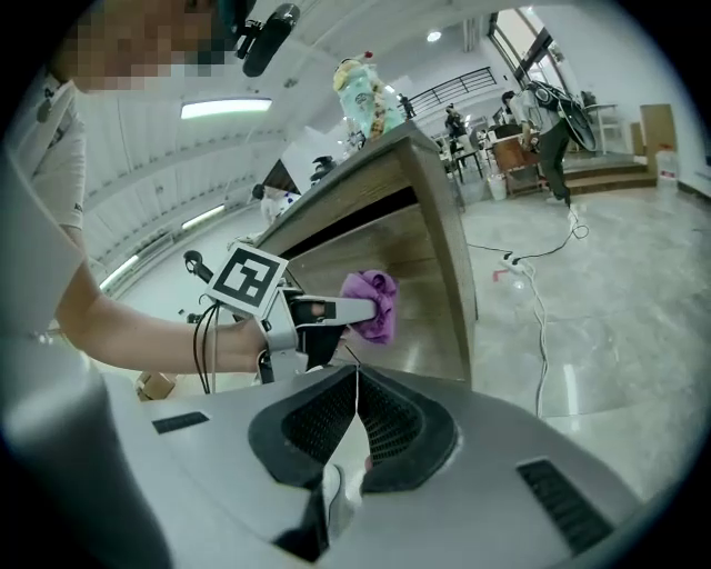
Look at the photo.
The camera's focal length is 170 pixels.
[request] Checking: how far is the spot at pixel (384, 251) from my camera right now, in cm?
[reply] 26.0 cm.
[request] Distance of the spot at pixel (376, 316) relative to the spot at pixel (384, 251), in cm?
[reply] 10.6 cm.
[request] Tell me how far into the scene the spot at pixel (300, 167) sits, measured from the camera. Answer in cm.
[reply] 315.5 cm.
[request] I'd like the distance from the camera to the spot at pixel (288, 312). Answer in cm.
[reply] 15.1 cm.
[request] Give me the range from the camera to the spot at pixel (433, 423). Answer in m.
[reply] 0.051 m.
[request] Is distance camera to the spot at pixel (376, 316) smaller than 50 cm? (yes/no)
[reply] Yes.
